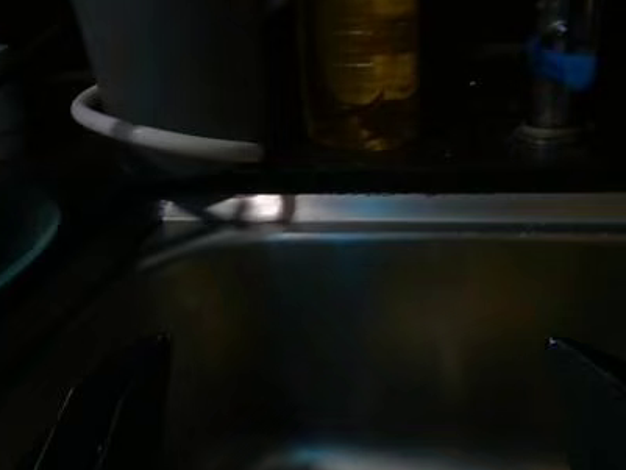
Operator: From the camera, how far is point (339, 441), in cm?
Robot: 44.5 cm
Operator: Find the distance between point (366, 211) and the camera. [cm]
Robot: 40.5 cm
Operator: What distance is point (336, 366) from the camera at, in cm?
Robot: 42.4 cm
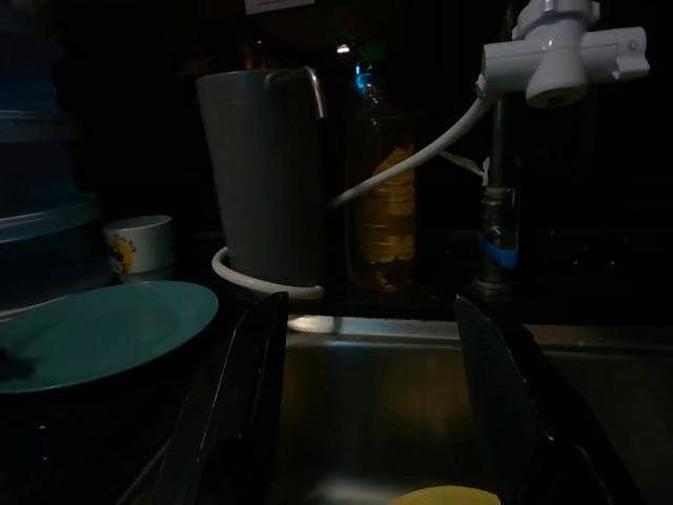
Operator: From the camera, how far is point (208, 307), in cm?
Robot: 44.1 cm
Operator: Find the distance between point (401, 273) and the camera. [cm]
Robot: 48.9 cm
Operator: What distance is point (190, 325) from the camera at, in cm?
Robot: 42.4 cm
